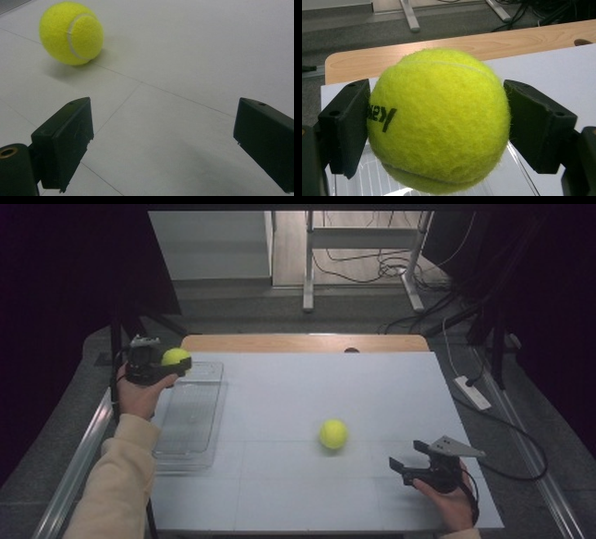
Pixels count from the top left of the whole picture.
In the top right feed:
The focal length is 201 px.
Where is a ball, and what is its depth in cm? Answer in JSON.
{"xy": [437, 120], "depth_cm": 7.9}
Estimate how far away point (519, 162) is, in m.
0.256
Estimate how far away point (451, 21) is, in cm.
168.7
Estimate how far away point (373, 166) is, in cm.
24.1
